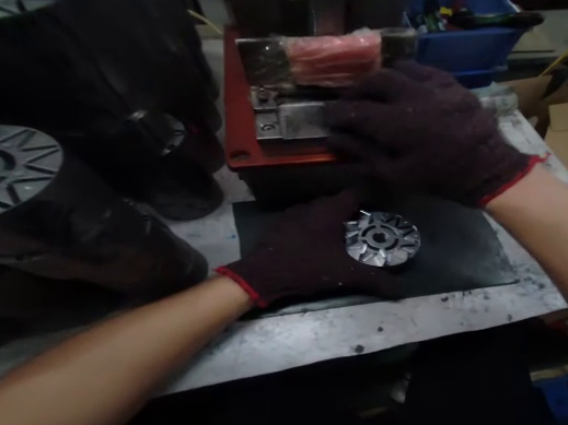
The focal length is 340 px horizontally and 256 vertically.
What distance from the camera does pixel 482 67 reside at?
15.63 inches

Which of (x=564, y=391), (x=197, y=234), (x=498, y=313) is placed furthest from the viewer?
(x=564, y=391)

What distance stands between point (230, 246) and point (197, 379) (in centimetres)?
16.0

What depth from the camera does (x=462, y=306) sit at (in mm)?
295

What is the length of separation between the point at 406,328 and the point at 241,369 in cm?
15.2

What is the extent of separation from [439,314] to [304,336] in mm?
129

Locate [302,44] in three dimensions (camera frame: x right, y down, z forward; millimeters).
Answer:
(15, -153, 252)

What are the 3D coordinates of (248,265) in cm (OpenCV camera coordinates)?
(-2.7, 5.7, 28.2)

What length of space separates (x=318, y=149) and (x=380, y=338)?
0.225 metres

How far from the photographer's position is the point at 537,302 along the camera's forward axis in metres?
0.284

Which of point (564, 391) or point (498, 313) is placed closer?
point (498, 313)

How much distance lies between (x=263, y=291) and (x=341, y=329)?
9.1cm

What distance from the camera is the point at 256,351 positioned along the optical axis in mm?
299

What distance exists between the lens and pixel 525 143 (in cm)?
40.5

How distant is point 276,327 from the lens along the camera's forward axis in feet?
1.014

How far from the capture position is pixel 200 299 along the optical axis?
0.272 metres

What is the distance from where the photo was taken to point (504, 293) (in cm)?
29.5

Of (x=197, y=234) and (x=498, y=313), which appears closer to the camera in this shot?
(x=498, y=313)

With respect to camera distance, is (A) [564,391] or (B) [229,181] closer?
(B) [229,181]

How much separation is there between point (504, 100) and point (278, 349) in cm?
45.6

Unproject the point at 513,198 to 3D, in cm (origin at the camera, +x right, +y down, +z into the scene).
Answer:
(15.7, -1.3, 21.2)

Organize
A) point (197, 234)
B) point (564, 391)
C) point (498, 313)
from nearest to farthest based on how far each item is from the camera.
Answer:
point (498, 313) → point (197, 234) → point (564, 391)

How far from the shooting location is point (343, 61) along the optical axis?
258 mm
